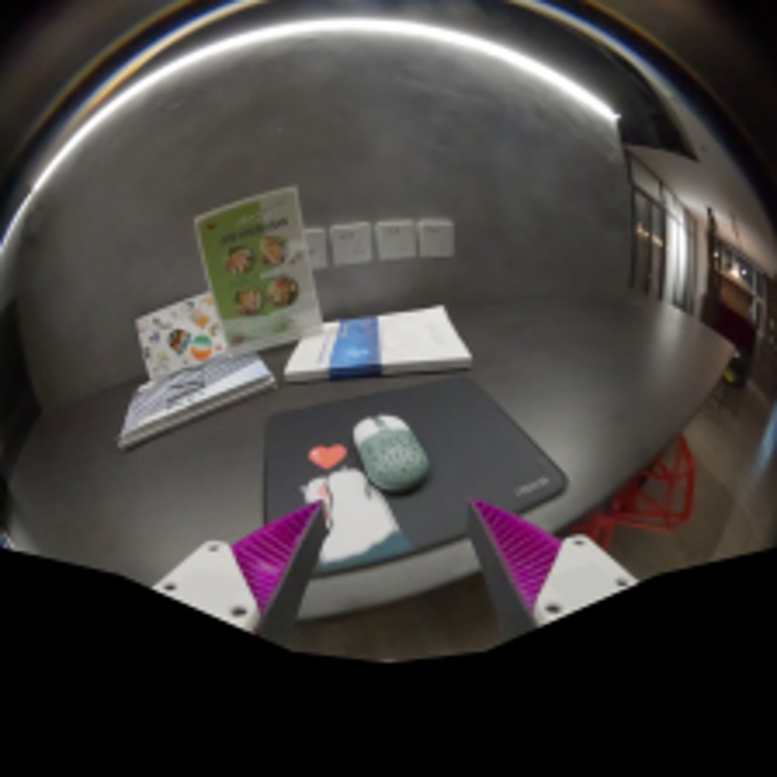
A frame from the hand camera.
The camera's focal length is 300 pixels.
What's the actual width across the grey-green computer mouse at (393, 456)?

0.051 metres

